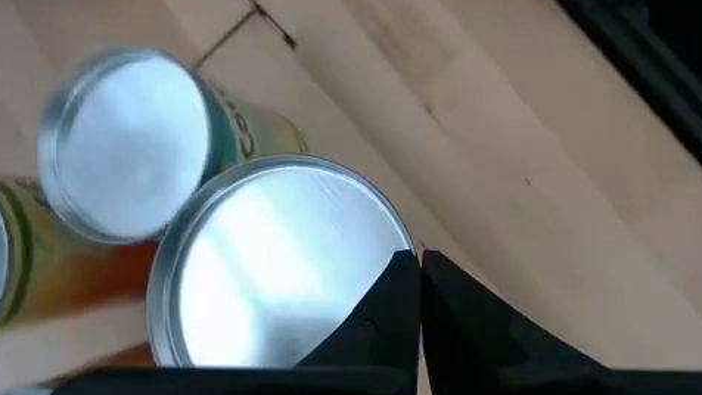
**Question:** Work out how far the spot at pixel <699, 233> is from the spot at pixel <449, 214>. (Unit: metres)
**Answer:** 0.131 m

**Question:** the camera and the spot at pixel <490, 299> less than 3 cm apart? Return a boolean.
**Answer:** false

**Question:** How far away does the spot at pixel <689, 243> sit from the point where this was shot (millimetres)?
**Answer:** 243 mm

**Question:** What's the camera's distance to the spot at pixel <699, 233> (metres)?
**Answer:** 0.242 m

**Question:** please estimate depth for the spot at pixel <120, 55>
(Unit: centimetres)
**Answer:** 16.9 cm

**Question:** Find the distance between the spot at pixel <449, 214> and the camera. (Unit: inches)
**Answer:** 10.8 in

